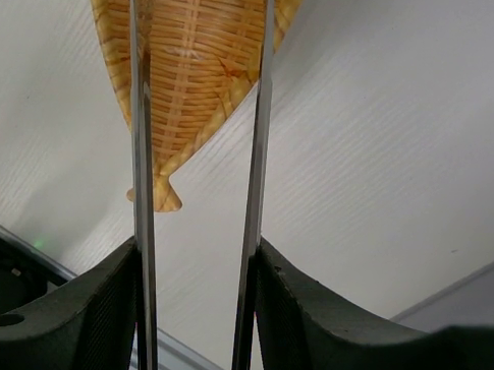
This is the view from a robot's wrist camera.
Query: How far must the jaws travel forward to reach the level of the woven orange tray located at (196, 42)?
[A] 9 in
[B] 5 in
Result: [B] 5 in
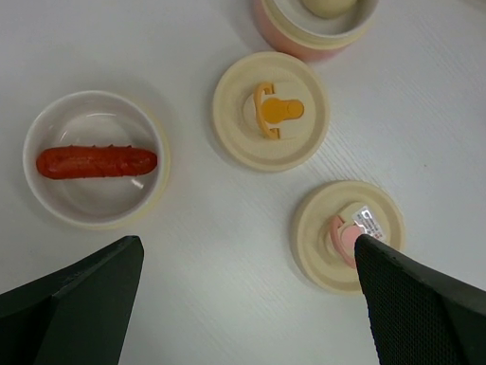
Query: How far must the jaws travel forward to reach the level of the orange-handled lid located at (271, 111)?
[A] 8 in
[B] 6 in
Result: [A] 8 in
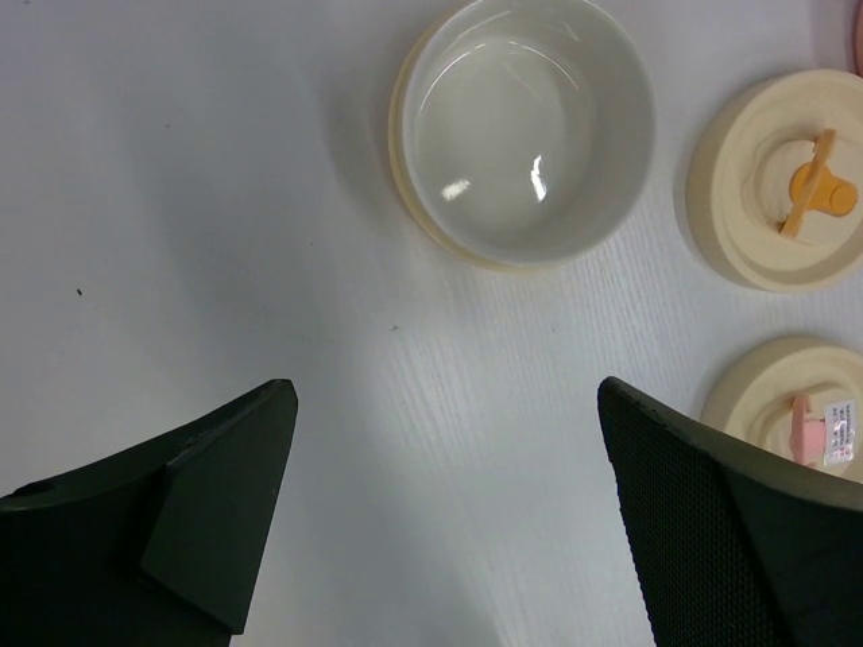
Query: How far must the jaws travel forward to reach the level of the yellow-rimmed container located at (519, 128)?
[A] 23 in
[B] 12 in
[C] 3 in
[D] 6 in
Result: [D] 6 in
